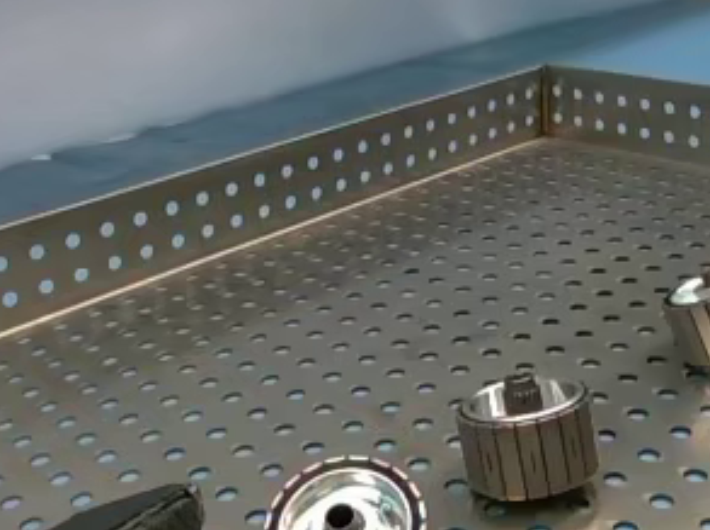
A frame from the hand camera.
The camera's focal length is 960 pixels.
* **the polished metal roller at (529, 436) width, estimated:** 1.4 inches
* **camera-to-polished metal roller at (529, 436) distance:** 10.1 inches
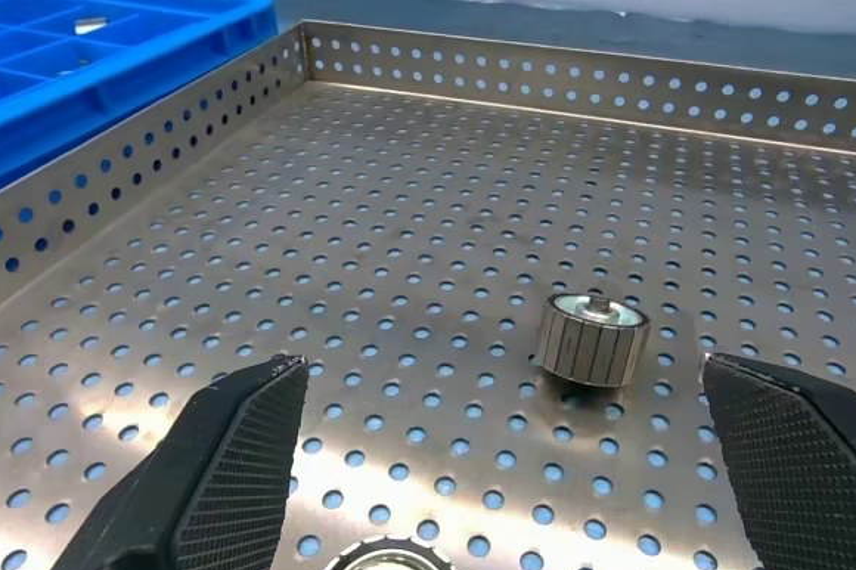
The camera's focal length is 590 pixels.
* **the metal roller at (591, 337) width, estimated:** 1.4 inches
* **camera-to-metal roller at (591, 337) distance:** 7.7 inches
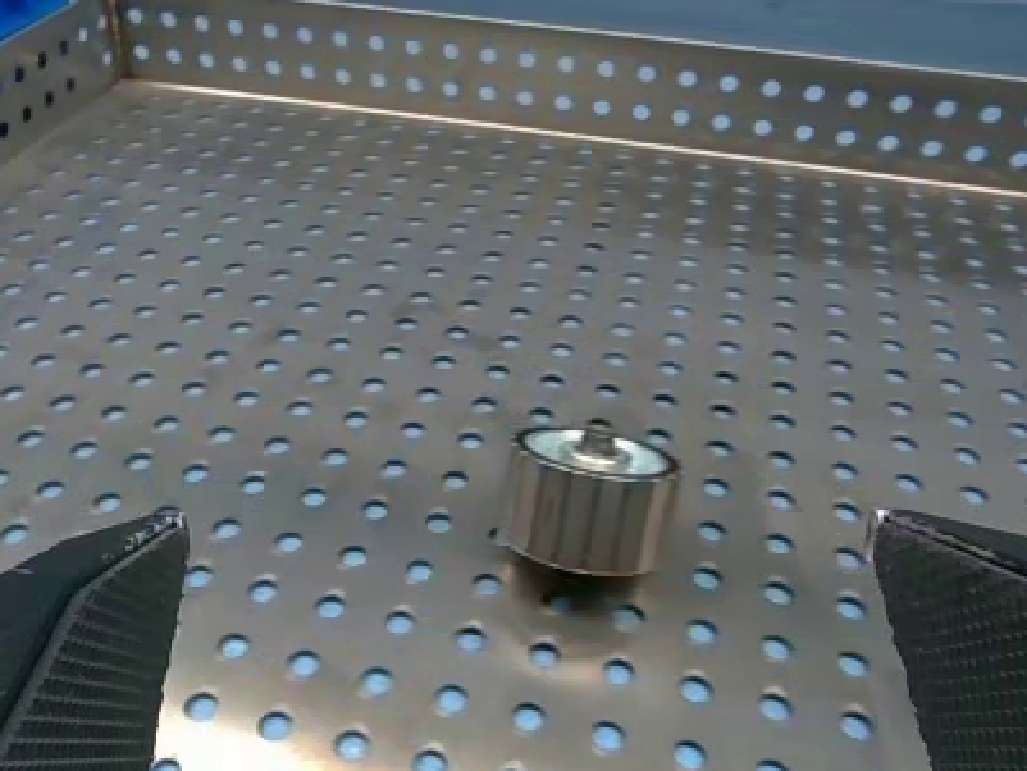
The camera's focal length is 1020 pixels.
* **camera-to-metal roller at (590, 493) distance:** 8.2 inches
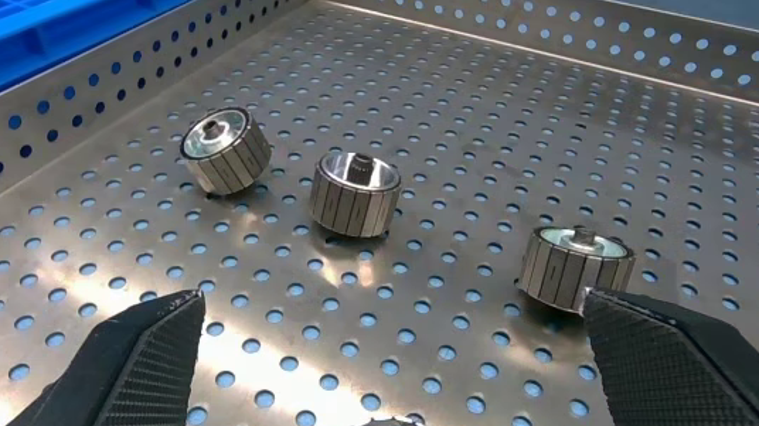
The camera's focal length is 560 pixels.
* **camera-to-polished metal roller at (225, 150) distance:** 9.7 inches
